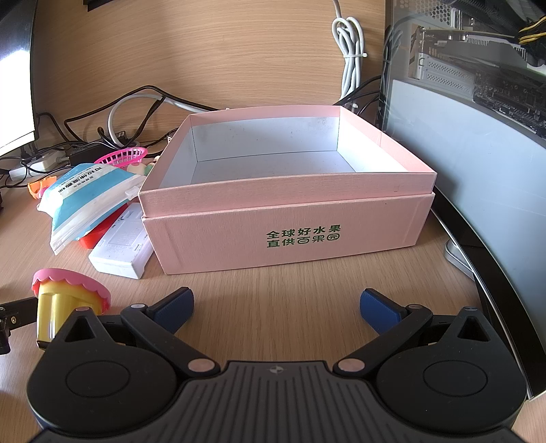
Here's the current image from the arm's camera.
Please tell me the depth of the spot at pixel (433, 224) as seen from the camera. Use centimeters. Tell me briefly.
22.1 cm or so.
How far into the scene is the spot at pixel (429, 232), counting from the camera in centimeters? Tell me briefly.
21.1 cm from the camera.
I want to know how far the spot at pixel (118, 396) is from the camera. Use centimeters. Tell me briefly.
3.9 cm or so.
